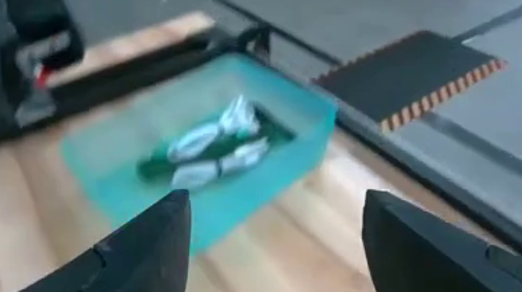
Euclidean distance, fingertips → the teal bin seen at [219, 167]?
About 0.402 m straight-line.
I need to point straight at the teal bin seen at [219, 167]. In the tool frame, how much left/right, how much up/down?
Shift 0.037 m left and 0.156 m down.
